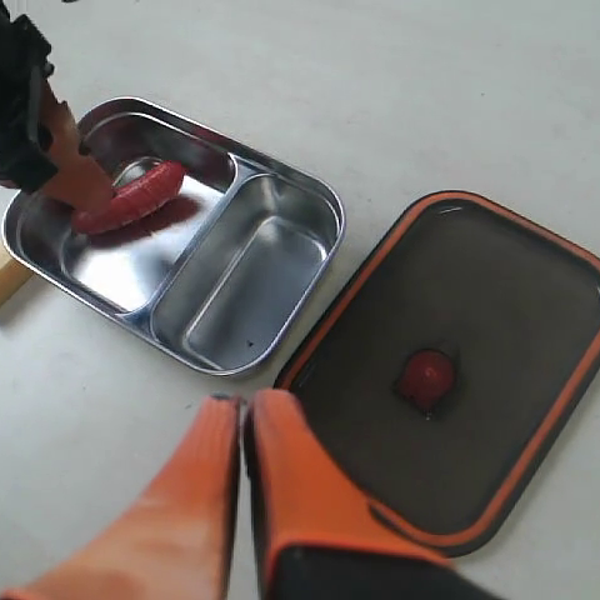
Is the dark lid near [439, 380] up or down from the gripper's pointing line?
down
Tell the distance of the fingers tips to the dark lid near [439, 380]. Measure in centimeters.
28.7cm
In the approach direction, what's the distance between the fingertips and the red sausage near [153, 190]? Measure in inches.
13.8in
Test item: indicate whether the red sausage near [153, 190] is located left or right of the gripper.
left
